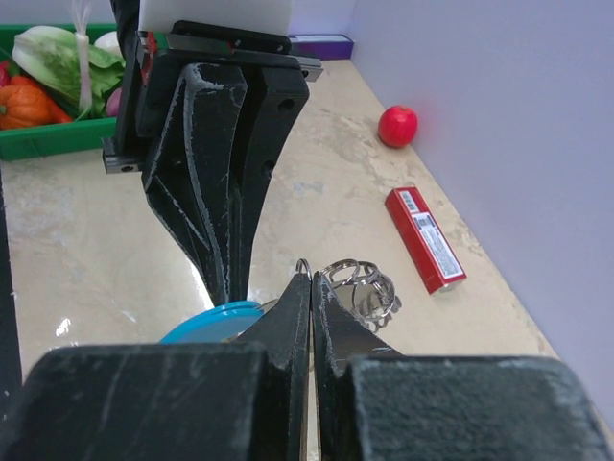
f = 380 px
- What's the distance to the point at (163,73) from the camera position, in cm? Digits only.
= 13.6
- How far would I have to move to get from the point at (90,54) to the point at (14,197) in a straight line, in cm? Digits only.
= 23.6
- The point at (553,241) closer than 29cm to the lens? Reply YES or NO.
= NO
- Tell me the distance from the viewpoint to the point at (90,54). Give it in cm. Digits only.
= 55.8
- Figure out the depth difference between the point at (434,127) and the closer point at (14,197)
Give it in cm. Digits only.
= 20.1
